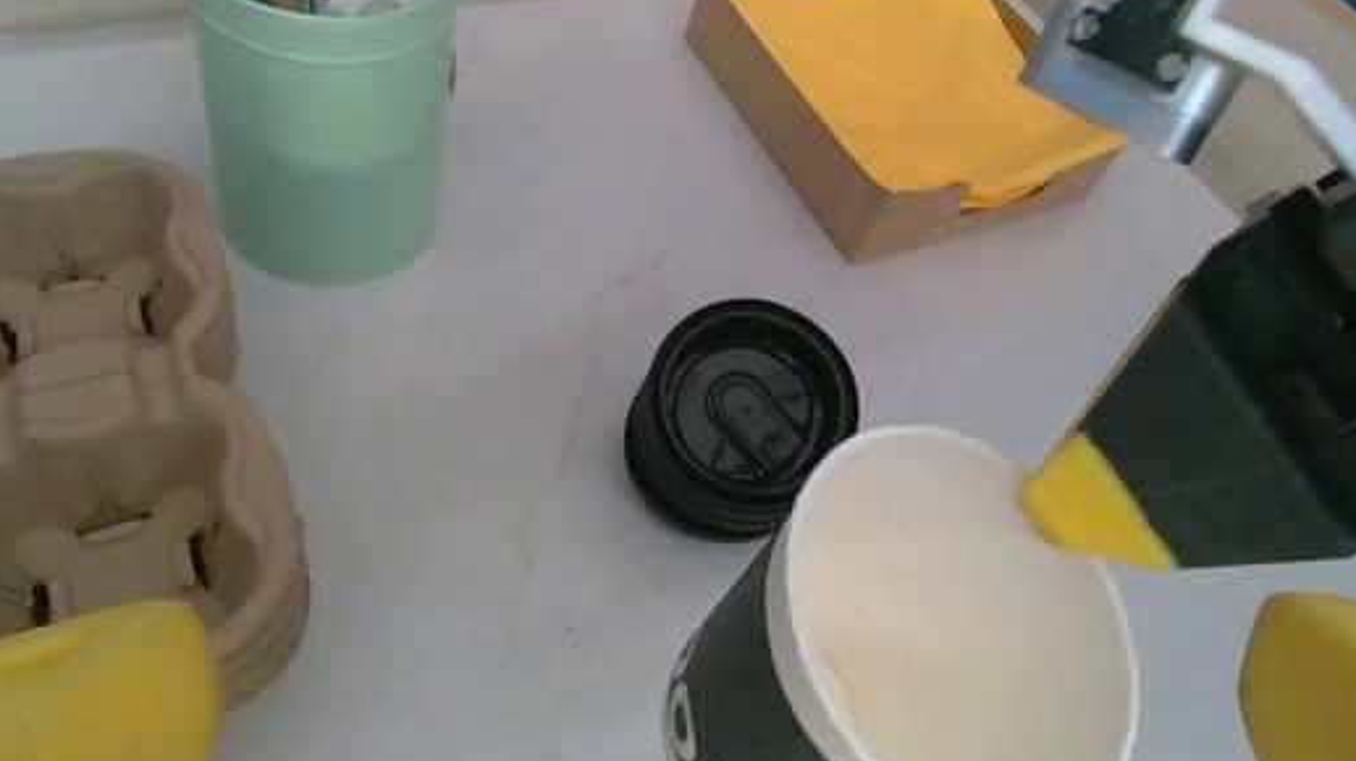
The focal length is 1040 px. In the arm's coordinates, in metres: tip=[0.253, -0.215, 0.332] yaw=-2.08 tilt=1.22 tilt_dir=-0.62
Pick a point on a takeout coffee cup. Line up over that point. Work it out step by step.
Takeout coffee cup: pixel (916, 694)
Where the gripper would land: below the picture
Offset right in the picture ≈ 0.101 m
Offset up in the picture ≈ 0.067 m
Picture right, in the arm's axes = (cos(yaw), sin(yaw)) = (cos(-2.08), sin(-2.08)) = (-0.487, -0.873)
Picture up, in the arm's axes = (-sin(yaw), cos(yaw)) = (0.873, -0.487)
Move = offset right * picture right + offset up * picture up = 0.101 * (-0.487, -0.873) + 0.067 * (0.873, -0.487) = (0.009, -0.121) m
New position = tip + move = (0.253, -0.215) + (0.009, -0.121) = (0.262, -0.336) m
Distance to move = sqrt(0.009^2 + (-0.121)^2) = 0.121 m
Lined up already (within 0.02 m)? 0.121 >= 0.02, so no
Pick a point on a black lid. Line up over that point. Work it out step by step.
Black lid: pixel (740, 415)
Where the gripper would land: below the picture
Offset right in the picture ≈ 0.084 m
Offset up in the picture ≈ 0.220 m
Picture right, in the arm's axes = (cos(yaw), sin(yaw)) = (cos(-2.08), sin(-2.08)) = (-0.487, -0.873)
Picture up, in the arm's axes = (-sin(yaw), cos(yaw)) = (0.873, -0.487)
Move = offset right * picture right + offset up * picture up = 0.084 * (-0.487, -0.873) + 0.220 * (0.873, -0.487) = (0.151, -0.180) m
New position = tip + move = (0.253, -0.215) + (0.151, -0.180) = (0.404, -0.395) m
Distance to move = sqrt(0.151^2 + (-0.180)^2) = 0.235 m
Lined up already (within 0.02 m)? 0.235 >= 0.02, so no
